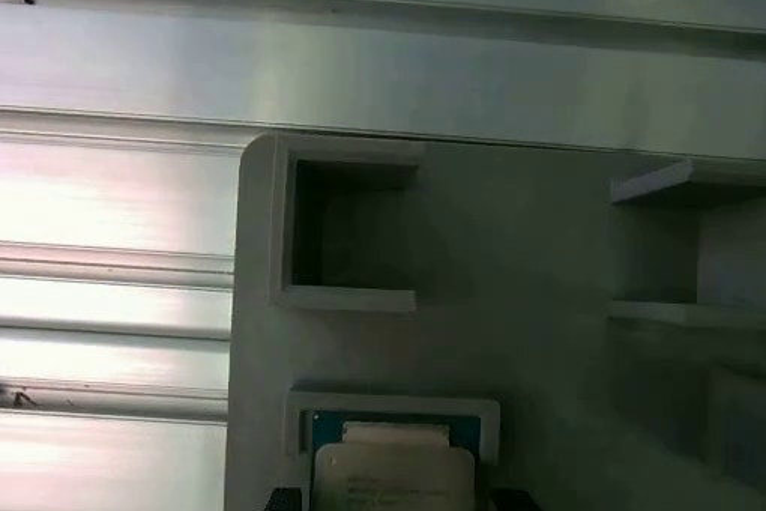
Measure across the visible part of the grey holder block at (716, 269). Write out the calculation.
Real span ≈ 3.8 cm
Edges: (715, 327), (720, 163)
Apparent span = √((720 − 715)² + (327 − 163)²) = 164 px
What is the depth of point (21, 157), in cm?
17.4
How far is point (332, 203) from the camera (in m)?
0.17
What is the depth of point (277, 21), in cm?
17.6
